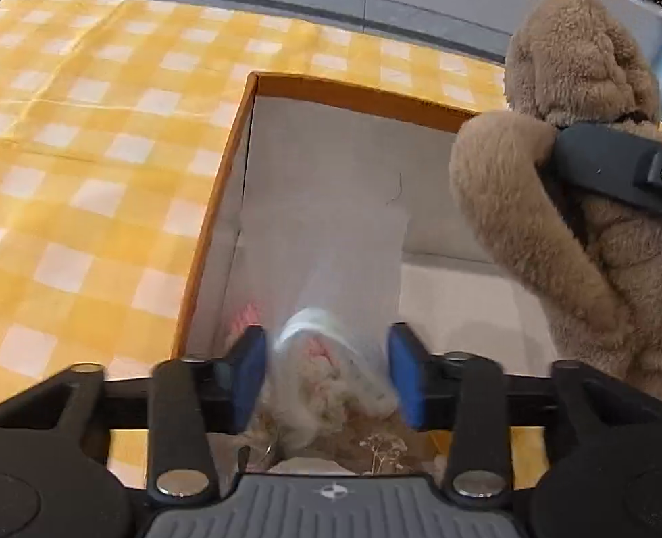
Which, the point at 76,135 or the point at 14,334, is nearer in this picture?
the point at 14,334

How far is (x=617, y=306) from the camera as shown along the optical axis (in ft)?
0.42

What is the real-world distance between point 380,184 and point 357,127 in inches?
1.53

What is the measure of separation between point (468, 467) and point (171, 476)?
0.04 meters

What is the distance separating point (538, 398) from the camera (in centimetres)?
8.9

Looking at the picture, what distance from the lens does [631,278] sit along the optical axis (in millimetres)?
127

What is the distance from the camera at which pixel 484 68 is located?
48.1 cm

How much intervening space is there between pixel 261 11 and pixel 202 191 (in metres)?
1.13

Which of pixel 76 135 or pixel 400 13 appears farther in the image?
pixel 400 13

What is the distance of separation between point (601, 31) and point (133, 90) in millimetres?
340

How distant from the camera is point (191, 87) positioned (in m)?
0.37

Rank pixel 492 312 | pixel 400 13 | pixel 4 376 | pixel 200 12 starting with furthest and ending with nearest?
pixel 400 13, pixel 200 12, pixel 492 312, pixel 4 376

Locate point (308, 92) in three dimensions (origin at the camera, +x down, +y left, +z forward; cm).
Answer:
(-8.0, 1.0, 22.3)

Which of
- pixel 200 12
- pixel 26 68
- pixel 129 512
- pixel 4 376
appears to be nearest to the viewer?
pixel 129 512

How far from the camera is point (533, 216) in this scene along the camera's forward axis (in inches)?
4.69

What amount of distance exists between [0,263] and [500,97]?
438mm

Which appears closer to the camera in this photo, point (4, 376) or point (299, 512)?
point (299, 512)

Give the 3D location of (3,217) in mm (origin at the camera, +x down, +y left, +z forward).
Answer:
(-27, 202, 265)

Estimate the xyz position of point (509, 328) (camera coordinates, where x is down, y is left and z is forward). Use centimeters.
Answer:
(3.7, -10.6, 28.8)

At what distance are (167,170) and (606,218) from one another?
0.27 metres

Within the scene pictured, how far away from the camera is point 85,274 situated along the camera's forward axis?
0.26 m

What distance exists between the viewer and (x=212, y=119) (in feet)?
1.15

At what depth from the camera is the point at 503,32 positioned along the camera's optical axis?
146.7 centimetres
